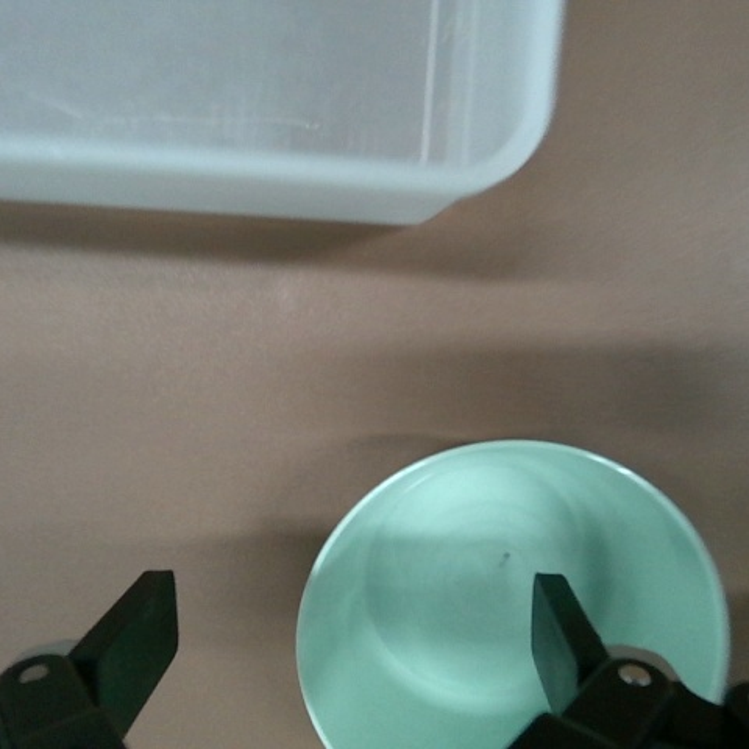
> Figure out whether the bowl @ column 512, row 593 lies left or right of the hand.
right
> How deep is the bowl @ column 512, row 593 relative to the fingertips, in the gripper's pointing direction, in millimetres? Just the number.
47
